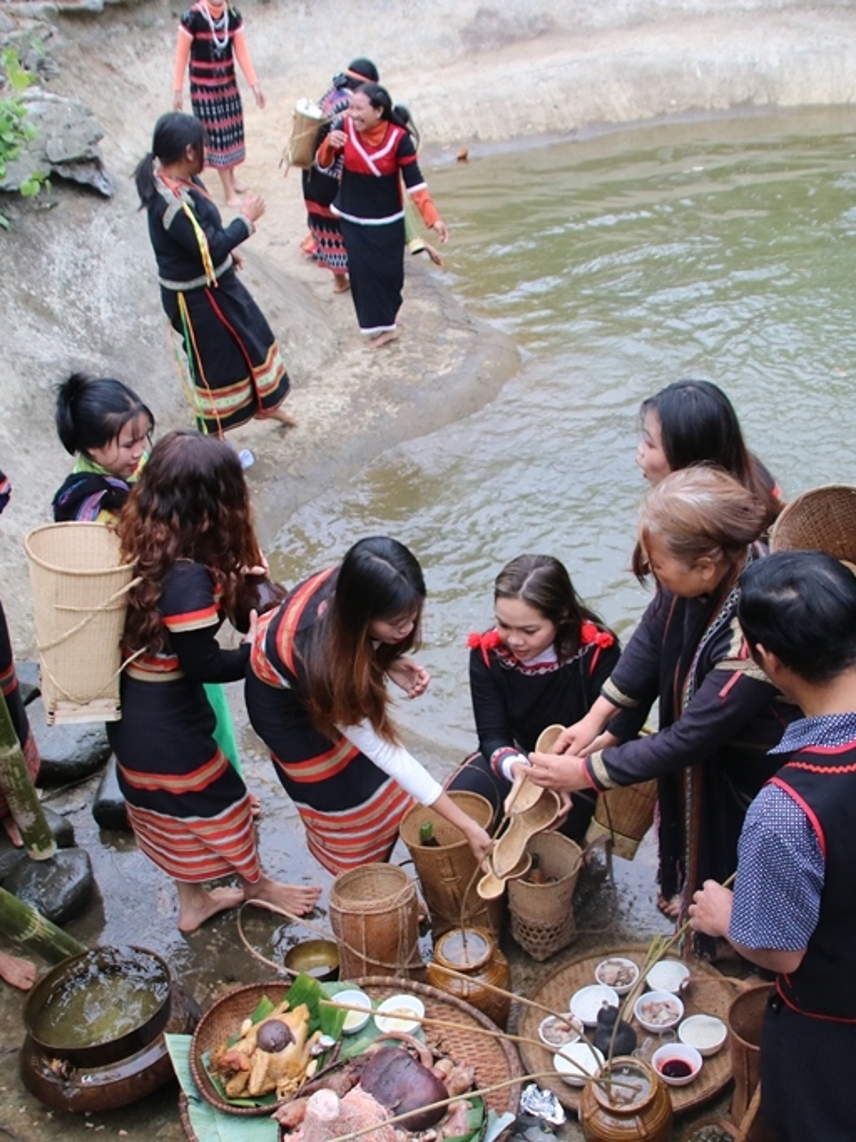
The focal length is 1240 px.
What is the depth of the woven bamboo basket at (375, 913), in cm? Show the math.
Opposite edges: (377, 862), (377, 976)
Real span ≈ 33.8 cm
Span in the image = 976 - 862 = 114 px
Distance from the camera = focal length * real span / span in the image = 1240 * 33.8 / 114 = 367.6 cm
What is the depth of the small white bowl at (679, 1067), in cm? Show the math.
Opposite edges: (651, 1064), (702, 1064)
Real span ≈ 14.6 cm
Span in the image = 702 - 651 = 51 px
Distance from the camera = focal length * real span / span in the image = 1240 * 14.6 / 51 = 355.0 cm
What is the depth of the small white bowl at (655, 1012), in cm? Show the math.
Opposite edges: (633, 1012), (684, 1012)
Real span ≈ 14.9 cm
Span in the image = 684 - 633 = 51 px
Distance from the camera = focal length * real span / span in the image = 1240 * 14.9 / 51 = 362.3 cm
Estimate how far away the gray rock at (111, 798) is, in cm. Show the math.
Opposite edges: (111, 755), (129, 831)
Real span ≈ 30.2 cm
Span in the image = sqrt((129 - 111)^2 + (831 - 755)^2) = 78 px
Distance from the camera = focal length * real span / span in the image = 1240 * 30.2 / 78 = 480.1 cm
